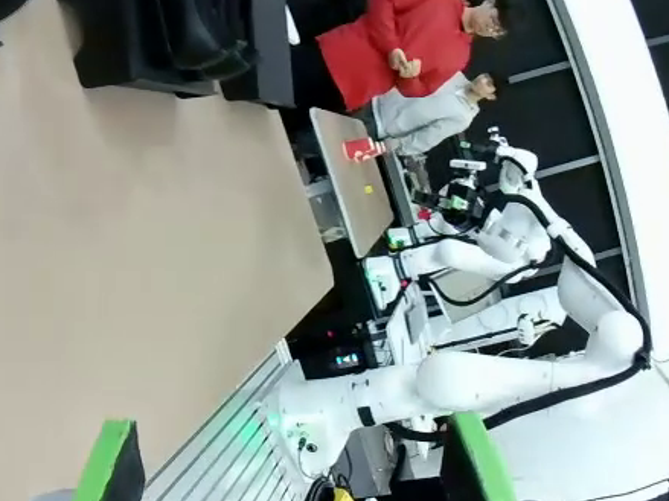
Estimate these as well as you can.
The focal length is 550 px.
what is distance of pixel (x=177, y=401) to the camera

Around 0.544 m.

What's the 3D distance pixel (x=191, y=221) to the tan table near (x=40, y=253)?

Around 0.278 m.

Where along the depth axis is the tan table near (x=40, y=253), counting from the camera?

Around 0.415 m.

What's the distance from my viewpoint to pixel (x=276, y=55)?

Around 1.005 m.

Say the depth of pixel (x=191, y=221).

Around 0.683 m.

